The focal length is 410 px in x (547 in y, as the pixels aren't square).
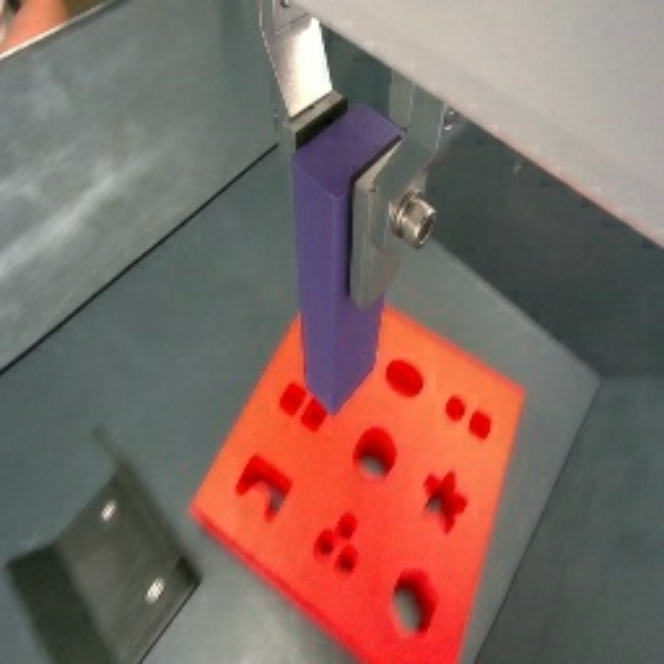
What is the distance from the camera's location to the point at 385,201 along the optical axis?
118 mm

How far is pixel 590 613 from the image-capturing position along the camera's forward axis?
0.31m

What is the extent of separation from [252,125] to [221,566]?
1.486 feet

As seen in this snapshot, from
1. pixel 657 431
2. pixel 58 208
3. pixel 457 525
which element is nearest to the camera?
pixel 457 525

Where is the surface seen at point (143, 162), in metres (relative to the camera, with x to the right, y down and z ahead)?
(-0.231, -0.163, 0.515)

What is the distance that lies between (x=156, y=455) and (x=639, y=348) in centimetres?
50.9

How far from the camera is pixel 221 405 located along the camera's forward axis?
436 millimetres

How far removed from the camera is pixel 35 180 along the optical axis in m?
0.45

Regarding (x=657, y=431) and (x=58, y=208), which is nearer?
(x=657, y=431)

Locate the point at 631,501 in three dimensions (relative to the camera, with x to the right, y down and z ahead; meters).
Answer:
(0.266, 0.111, 0.348)

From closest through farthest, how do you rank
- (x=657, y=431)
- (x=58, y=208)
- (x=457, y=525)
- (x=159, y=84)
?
1. (x=457, y=525)
2. (x=657, y=431)
3. (x=58, y=208)
4. (x=159, y=84)

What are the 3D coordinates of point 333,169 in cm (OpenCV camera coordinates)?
(0.3, -3.9, 13.0)

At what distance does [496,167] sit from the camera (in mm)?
457

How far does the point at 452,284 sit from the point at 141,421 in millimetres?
386

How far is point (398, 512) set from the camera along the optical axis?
345 mm

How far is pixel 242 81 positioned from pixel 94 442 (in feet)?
1.37

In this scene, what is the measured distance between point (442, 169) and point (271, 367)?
0.29 meters

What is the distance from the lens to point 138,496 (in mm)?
390

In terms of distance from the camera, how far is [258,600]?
35.8cm

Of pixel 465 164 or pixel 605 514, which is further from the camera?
pixel 465 164

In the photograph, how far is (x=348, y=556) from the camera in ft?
1.10

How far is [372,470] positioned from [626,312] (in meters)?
0.29

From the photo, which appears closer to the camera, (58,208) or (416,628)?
(416,628)
